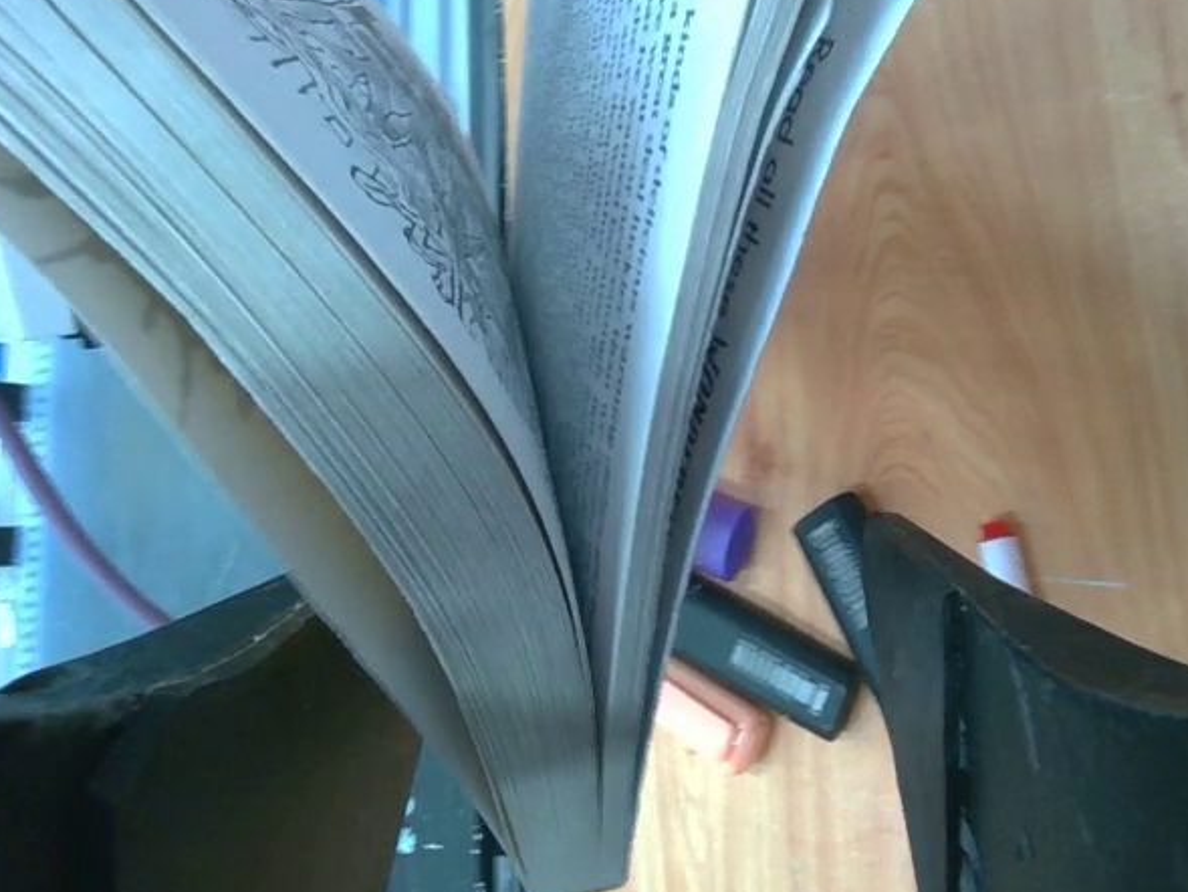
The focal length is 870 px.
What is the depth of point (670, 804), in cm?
29.9
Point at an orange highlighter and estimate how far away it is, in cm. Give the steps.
Pixel: (704, 715)
Edge pixels: (690, 750), (726, 691)
Span in the image = √((726 - 690)² + (750 - 691)²) = 69 px
Real span ≈ 2.1 cm
Depth = focal length · real span / span in the image = 870 · 2.1 / 69 = 26.5 cm
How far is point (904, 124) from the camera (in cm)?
27.0
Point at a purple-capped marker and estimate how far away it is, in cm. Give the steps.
Pixel: (729, 521)
Edge pixels: (713, 578), (739, 500)
Span in the image = √((739 - 713)² + (578 - 500)²) = 82 px
Real span ≈ 2.7 cm
Depth = focal length · real span / span in the image = 870 · 2.7 / 82 = 28.6 cm
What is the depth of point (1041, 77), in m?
0.247
